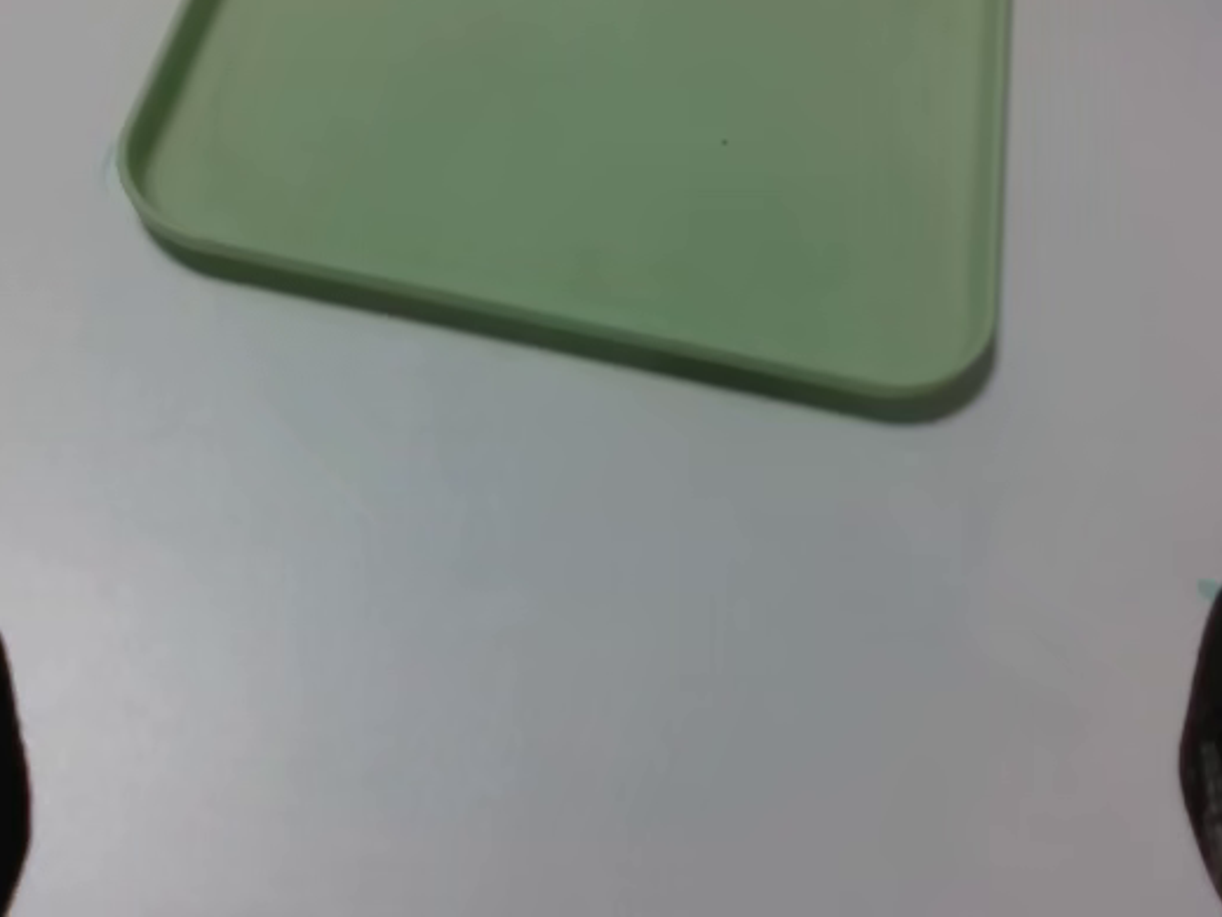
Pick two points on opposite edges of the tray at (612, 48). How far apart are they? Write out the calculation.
True span ≈ 26.4 cm
Edges: (157, 72), (1005, 105)
Span in the image = √((1005 - 157)² + (105 - 72)²) = 849 px
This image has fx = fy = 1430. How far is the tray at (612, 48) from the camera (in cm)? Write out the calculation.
Distance = focal length · true span / span in the image = 1430 · 26.4 / 849 = 44.5 cm
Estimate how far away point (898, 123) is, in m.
0.45
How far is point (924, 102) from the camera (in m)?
0.46
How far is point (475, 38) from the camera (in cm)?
46.1
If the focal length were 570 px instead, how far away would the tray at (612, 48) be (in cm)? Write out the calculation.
Distance = focal length · true span / span in the image = 570 · 26.4 / 849 = 17.7 cm
